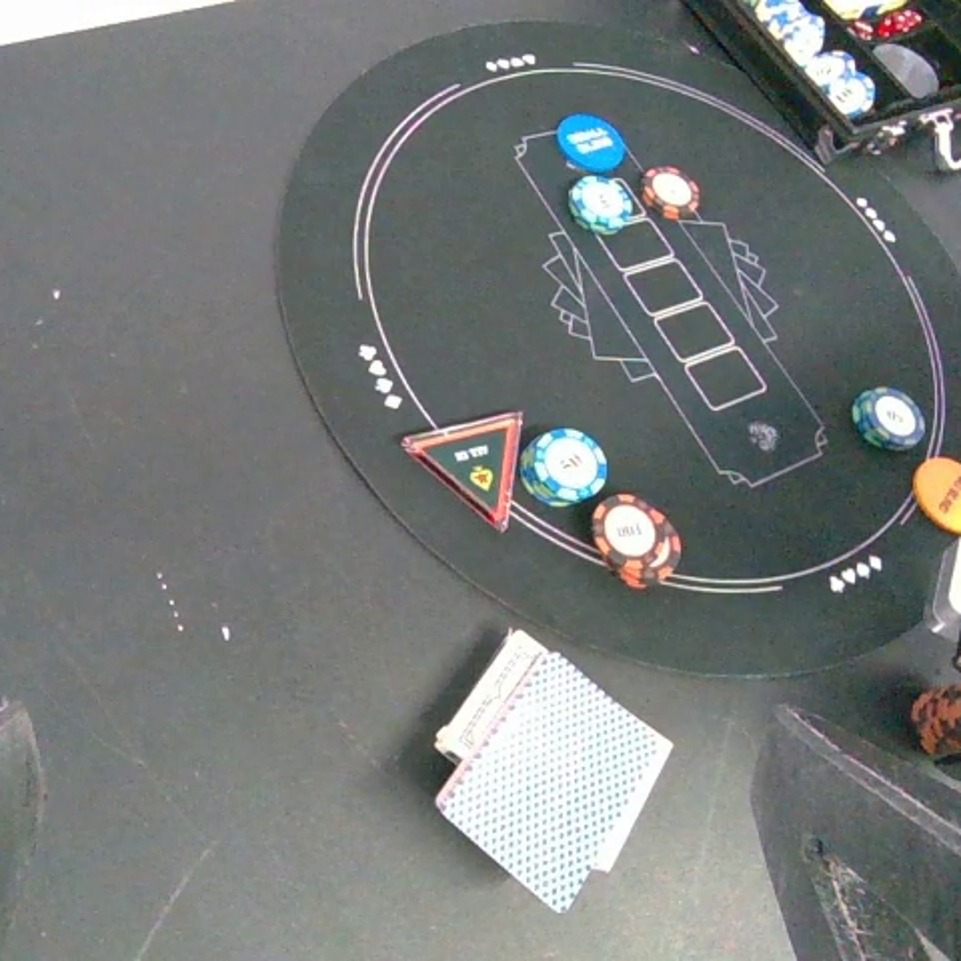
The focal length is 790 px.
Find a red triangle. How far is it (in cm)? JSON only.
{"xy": [473, 455], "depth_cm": 41.6}
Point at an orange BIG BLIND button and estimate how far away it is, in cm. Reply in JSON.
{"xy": [953, 499], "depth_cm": 46.9}
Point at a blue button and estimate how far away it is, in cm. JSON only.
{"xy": [593, 145], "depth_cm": 53.2}
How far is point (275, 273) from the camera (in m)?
0.446
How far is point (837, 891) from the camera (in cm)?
8.2
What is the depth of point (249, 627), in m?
0.364
